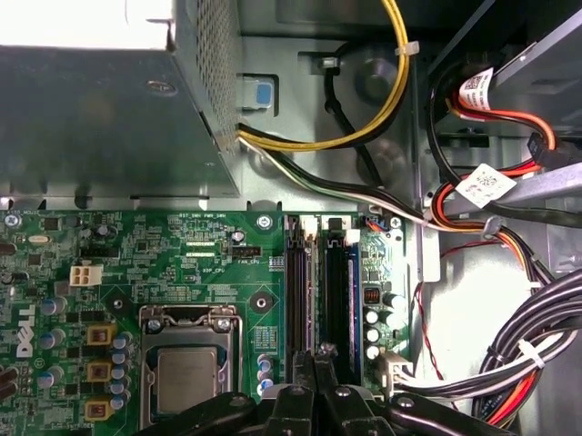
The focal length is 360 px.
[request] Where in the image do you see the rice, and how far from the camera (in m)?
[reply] Not found.
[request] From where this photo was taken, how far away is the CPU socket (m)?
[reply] 0.182 m.
